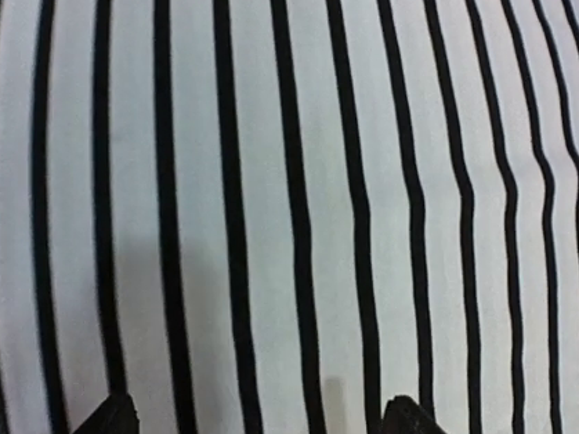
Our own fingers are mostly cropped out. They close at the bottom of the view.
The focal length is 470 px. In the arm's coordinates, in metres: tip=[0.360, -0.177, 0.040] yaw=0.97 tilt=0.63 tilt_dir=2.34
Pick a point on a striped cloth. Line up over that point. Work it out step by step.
Striped cloth: at (321, 137)
Spot straight below the gripper: (241, 384)
Gap right in the picture ≈ 0.024 m
Gap up in the picture ≈ 0.072 m
Picture right, in the arm's axes = (cos(yaw), sin(yaw)) = (cos(0.97), sin(0.97)) = (0.565, 0.825)
Picture up, in the arm's axes = (-sin(yaw), cos(yaw)) = (-0.825, 0.565)
Move = gap right × picture right + gap up × picture up = 0.024 × (0.565, 0.825) + 0.072 × (-0.825, 0.565) = (-0.046, 0.060) m
Target = tip + move = (0.360, -0.177) + (-0.046, 0.060) = (0.314, -0.117) m
Length of the move = √((-0.046)² + 0.060²) = 0.076 m
Lined up already (within 0.02 m)? 0.076 ≥ 0.02, so no
